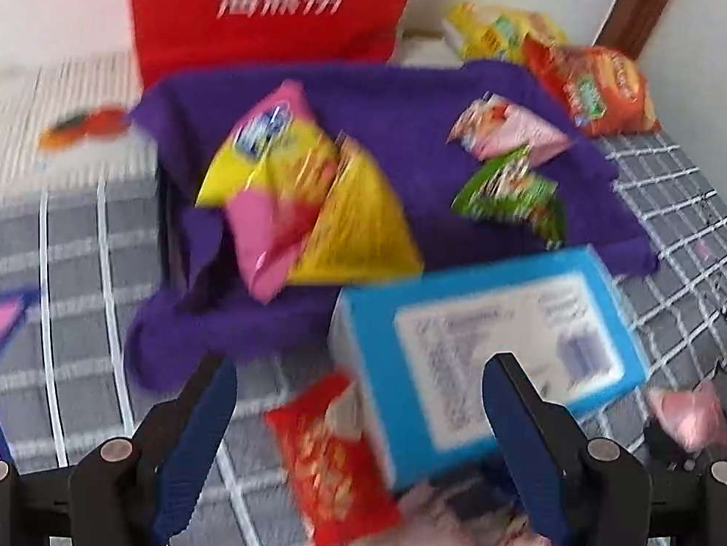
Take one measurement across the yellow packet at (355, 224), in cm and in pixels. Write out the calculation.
Physical span ~ 5.5 cm
Edges: (320, 211), (416, 247)
Span in pixels = sqrt((416 - 320)**2 + (247 - 211)**2) = 103 px
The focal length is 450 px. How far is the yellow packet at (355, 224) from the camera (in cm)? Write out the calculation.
Distance from the camera = focal length * physical span / span in pixels = 450 * 5.5 / 103 = 24.0 cm
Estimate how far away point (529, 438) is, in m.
0.079
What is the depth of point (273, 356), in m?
0.229
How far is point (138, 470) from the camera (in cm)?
6.6
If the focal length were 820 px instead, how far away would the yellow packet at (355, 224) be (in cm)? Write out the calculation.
Distance from the camera = focal length * physical span / span in pixels = 820 * 5.5 / 103 = 43.8 cm
